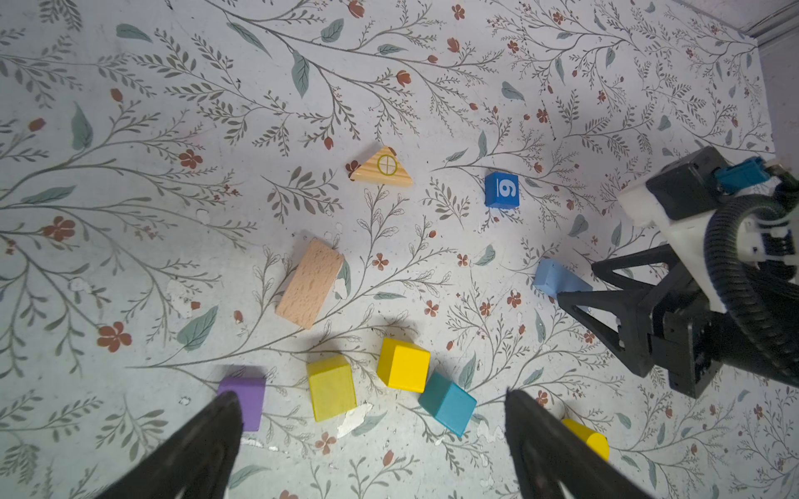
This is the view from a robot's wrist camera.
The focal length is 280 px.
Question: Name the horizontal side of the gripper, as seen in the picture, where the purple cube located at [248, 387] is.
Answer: left

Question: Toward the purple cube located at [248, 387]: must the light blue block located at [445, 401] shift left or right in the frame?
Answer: left

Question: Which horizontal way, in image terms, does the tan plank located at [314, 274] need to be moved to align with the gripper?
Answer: right

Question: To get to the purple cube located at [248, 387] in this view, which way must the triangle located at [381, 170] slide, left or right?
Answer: left

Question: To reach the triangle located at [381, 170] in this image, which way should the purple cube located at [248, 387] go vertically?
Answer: up

